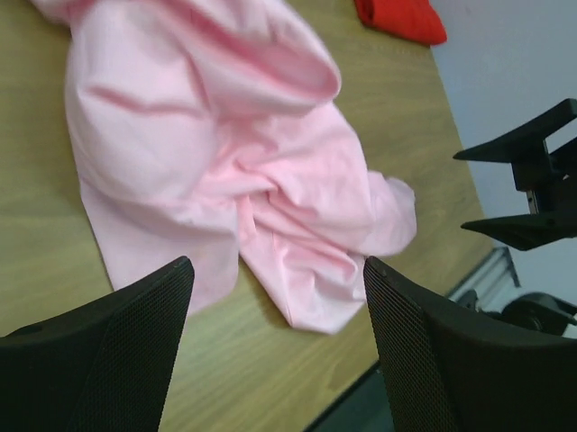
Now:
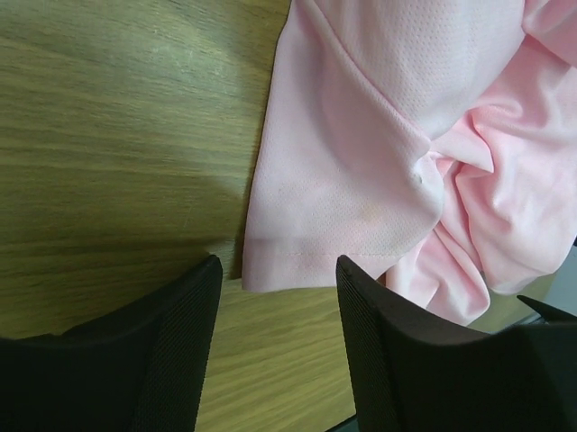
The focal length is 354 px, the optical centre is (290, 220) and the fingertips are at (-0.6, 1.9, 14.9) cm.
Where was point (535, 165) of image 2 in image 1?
[307, 167]
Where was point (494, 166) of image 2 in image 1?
[274, 183]
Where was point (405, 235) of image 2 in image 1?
[226, 254]
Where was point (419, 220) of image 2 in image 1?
[225, 241]
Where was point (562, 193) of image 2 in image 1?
[339, 173]
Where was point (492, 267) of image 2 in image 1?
[339, 241]
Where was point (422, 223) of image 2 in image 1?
[229, 242]
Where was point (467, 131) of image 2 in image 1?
[238, 175]
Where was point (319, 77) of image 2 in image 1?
[109, 201]
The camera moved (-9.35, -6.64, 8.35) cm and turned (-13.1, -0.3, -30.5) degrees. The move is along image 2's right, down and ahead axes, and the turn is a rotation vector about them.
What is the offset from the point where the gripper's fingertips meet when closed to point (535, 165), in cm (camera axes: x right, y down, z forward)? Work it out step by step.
Match in image 1: (307, 167)
Lens distortion: small
Corrected for the turn = (307, 167) rotated by (13.1, 0.3, 30.5) degrees = (358, 102)
Parallax in x = 358 - 535 = -177 px
Pixels from centre = 358 - 290 = 68 px
Depth = (focal length * move right - pixels from centre * move ahead) / parallax = (354 * (-9.35) - 68 * 8.35) / (-177) = (-3309.9 - 567.8) / (-177) = -3877.7 / (-177) = 21.9 cm
Right of the camera: about 15.3 cm
Down from the camera: about -3.5 cm
From the fingertips = (right, down, depth) - fingertips = (15.3, -3.5, 21.9) - (-0.6, 1.9, 14.9) = (15.9, -5.4, 7.0) cm
Between the fingers? no
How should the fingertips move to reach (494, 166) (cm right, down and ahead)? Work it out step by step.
Match in image 1: (274, 183)
Lens distortion: small
Corrected for the turn = (274, 183) rotated by (13.1, 0.3, 30.5) degrees = (319, 99)
Parallax in x = 319 - 494 = -175 px
Pixels from centre = 319 - 290 = 29 px
Depth = (focal length * move right - pixels from centre * move ahead) / parallax = (354 * (-9.35) - 29 * 8.35) / (-175) = (-3309.9 - 242.15) / (-175) = -3552.05 / (-175) = 20.3 cm
Right of the camera = (x - centre x) * depth / focal length = (494 - 290) * 20.3 / 354 = 11.7 cm
Down from the camera = (y - centre y) * depth / focal length = (166 - 220) * 20.3 / 354 = -3.1 cm
From the fingertips = (right, down, depth) - fingertips = (11.7, -3.1, 20.3) - (-0.6, 1.9, 14.9) = (12.3, -5.0, 5.4) cm
Between the fingers? no
